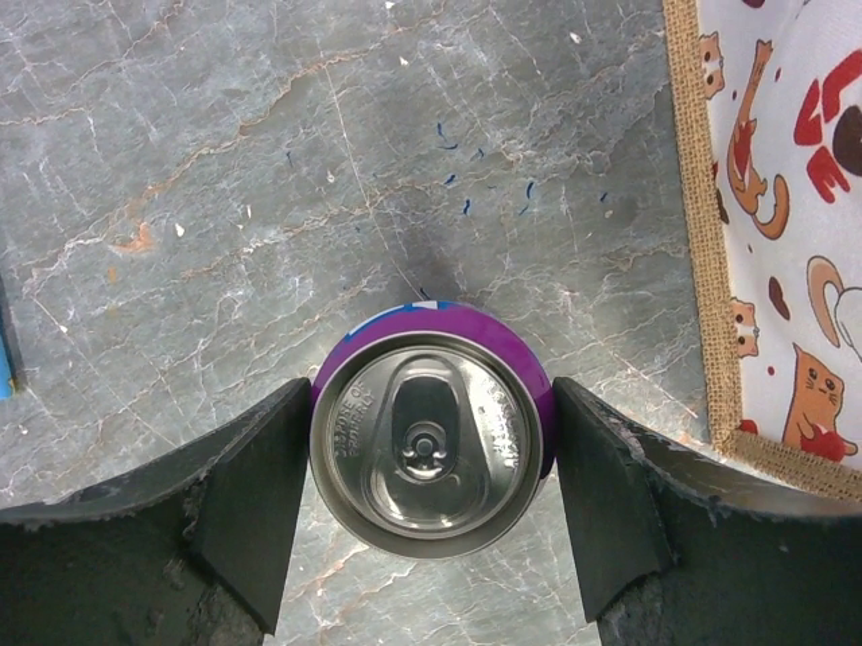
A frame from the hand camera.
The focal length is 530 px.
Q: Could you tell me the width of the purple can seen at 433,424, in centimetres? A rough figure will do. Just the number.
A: 6
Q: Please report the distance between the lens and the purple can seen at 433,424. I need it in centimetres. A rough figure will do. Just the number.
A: 12
